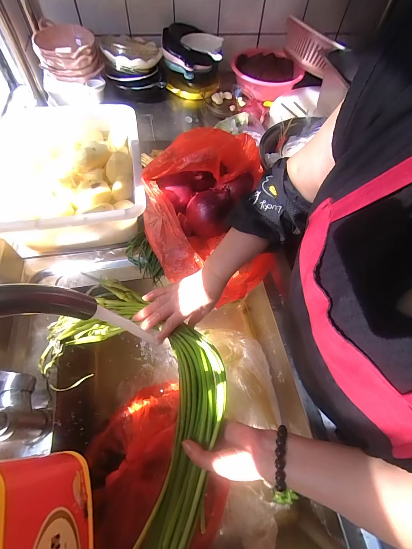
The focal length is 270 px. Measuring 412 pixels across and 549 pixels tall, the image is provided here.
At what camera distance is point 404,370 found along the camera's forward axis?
19.7cm

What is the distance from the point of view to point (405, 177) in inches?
7.55

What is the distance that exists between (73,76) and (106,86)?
8.8 centimetres

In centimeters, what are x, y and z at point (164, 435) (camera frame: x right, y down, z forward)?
(-7.6, 29.6, 49.4)

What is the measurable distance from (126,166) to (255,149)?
285 millimetres

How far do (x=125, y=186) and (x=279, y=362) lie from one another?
48.5 centimetres

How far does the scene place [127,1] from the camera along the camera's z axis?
648 millimetres

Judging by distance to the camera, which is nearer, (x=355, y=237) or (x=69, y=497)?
(x=355, y=237)

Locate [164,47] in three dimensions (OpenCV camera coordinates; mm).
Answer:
(-115, -634, 753)

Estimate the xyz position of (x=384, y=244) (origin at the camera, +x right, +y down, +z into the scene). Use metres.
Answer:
(0.132, -0.022, 0.200)

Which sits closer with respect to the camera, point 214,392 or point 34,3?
point 214,392

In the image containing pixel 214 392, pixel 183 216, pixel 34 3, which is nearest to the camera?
pixel 214 392

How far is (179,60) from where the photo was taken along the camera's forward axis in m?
0.78

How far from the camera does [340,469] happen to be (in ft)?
1.00

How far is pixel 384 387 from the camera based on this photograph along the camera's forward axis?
0.643ft

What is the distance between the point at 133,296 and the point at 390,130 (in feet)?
1.33

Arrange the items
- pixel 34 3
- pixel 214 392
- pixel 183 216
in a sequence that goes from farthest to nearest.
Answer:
pixel 34 3 → pixel 183 216 → pixel 214 392

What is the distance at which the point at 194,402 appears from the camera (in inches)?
15.37

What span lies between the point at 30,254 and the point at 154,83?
0.63 meters

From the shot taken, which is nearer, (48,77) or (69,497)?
(69,497)

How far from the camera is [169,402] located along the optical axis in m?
0.56

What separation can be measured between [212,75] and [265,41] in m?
0.19

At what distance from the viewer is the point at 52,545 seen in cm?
25.0
